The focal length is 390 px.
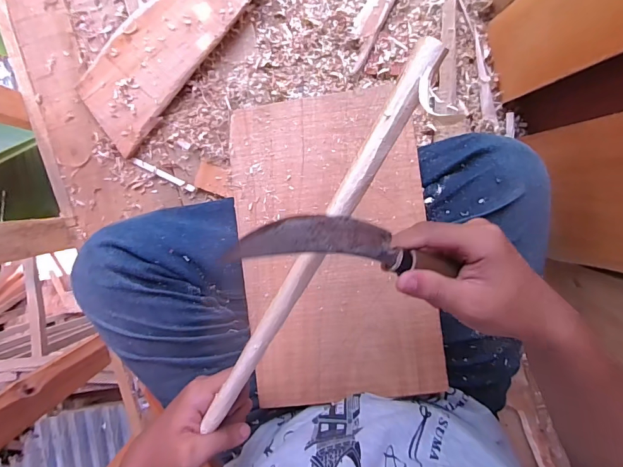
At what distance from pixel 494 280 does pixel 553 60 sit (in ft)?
1.13

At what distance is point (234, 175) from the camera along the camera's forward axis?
418mm

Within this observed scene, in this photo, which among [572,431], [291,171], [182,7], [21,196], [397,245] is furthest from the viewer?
[21,196]

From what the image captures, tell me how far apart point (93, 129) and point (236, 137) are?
32.1cm

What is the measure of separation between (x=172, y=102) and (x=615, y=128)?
55.9cm

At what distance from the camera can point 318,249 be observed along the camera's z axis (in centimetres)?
22.3

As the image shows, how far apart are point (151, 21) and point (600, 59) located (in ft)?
1.83

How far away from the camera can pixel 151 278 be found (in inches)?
15.37

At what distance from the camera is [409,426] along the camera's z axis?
1.189ft

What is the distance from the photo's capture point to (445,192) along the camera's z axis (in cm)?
41.9

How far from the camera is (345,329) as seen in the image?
414 millimetres

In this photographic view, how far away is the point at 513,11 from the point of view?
49.8 cm

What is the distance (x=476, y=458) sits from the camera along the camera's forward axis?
0.37 m

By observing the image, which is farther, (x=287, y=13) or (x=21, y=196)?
(x=21, y=196)

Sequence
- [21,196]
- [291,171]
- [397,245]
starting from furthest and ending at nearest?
[21,196], [291,171], [397,245]

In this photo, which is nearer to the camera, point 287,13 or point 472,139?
point 472,139

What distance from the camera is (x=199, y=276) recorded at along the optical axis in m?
0.42

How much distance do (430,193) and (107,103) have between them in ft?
1.60

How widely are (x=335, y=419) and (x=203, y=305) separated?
0.578 feet

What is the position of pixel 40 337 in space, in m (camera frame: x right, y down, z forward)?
(-1.253, 0.483, 1.791)

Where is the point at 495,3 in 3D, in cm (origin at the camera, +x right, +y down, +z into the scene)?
(25.9, -32.4, 54.7)

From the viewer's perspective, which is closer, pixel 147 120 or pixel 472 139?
pixel 472 139

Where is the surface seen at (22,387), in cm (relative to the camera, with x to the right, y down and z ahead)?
(-36.4, 19.4, 48.9)
